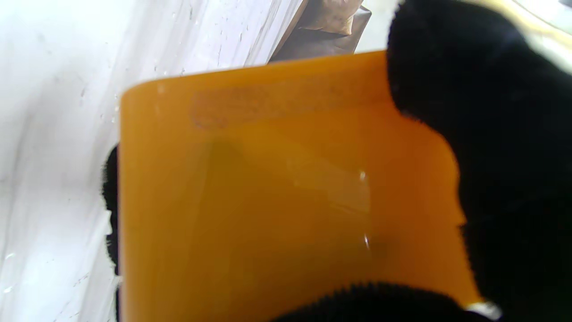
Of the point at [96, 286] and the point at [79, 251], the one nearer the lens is the point at [79, 251].
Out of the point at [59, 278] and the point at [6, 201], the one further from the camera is the point at [59, 278].
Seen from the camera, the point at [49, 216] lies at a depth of 18.0 cm.
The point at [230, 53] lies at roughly 37.7 cm from the camera.
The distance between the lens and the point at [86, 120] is 17.7 cm.
